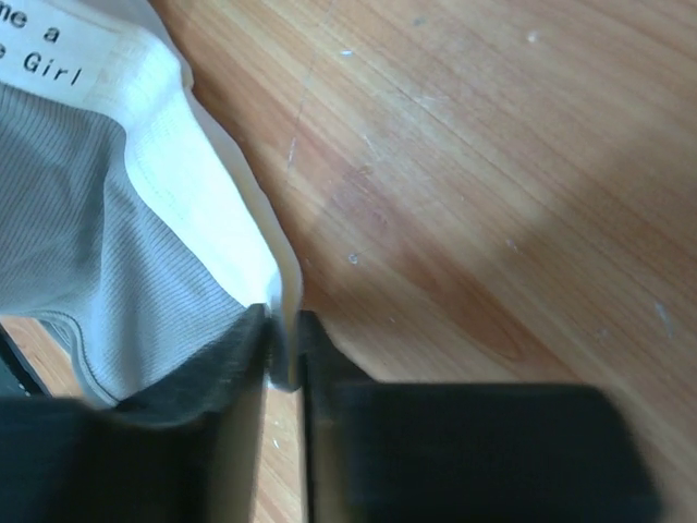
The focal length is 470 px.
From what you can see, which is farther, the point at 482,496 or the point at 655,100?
the point at 655,100

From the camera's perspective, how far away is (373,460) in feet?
0.105

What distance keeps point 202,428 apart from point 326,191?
86mm

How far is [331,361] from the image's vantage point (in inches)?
3.77

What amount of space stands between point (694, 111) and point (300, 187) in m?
0.093

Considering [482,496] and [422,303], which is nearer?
[482,496]

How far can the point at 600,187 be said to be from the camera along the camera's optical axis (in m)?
0.104

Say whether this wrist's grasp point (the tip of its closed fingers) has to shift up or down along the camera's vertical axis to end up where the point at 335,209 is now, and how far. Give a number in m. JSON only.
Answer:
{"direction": "up", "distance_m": 0.032}

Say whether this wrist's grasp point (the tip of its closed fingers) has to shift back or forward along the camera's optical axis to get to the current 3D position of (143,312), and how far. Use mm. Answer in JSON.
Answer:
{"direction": "forward", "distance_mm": 27}

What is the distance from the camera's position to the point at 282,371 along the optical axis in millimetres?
146

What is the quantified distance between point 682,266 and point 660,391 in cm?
3.0

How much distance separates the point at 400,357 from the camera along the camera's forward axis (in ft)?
0.471

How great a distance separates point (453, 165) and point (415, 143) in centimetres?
1.1

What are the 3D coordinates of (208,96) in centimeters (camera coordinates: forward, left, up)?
(14.9, 4.6, 5.4)

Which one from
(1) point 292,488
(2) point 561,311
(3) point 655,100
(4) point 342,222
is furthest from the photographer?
(1) point 292,488

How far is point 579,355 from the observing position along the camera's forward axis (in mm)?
118

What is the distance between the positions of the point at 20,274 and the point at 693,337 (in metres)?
0.195

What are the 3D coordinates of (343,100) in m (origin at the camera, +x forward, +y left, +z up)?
(0.126, 0.002, 0.043)

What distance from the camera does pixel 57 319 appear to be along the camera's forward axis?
18.9cm

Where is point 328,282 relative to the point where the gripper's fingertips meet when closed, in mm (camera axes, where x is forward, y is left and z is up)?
(1, -15, 10)

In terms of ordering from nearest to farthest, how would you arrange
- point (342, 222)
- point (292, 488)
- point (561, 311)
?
point (561, 311), point (342, 222), point (292, 488)

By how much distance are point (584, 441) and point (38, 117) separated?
170 mm

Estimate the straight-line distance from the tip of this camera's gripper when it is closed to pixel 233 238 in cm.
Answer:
2.9

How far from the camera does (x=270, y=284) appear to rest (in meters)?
0.144

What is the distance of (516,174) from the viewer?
0.365 ft

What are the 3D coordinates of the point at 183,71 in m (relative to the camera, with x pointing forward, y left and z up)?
(0.141, 0.052, 0.060)
